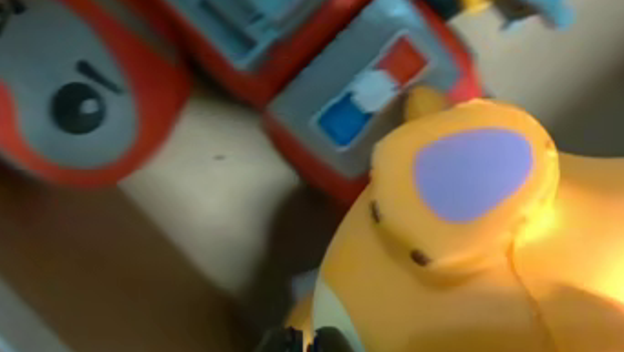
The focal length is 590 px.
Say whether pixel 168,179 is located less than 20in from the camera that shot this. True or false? True.
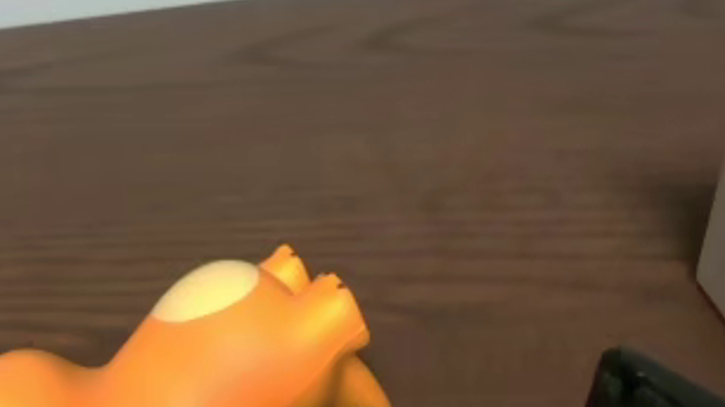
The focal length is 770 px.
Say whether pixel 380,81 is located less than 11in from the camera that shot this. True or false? False.
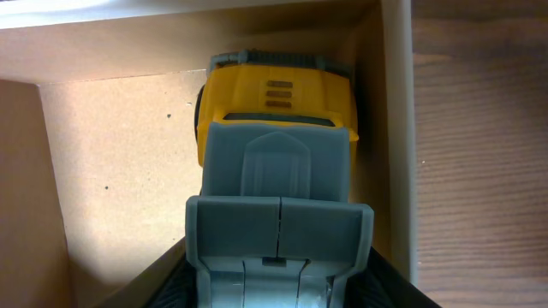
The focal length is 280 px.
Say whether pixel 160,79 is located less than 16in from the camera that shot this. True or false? True.
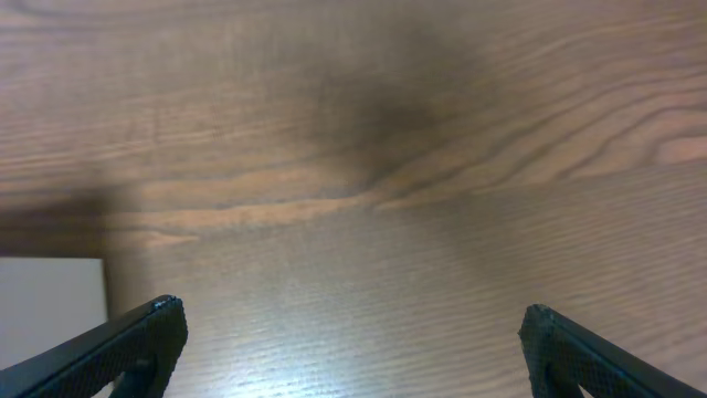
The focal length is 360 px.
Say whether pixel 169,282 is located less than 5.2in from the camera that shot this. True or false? False.
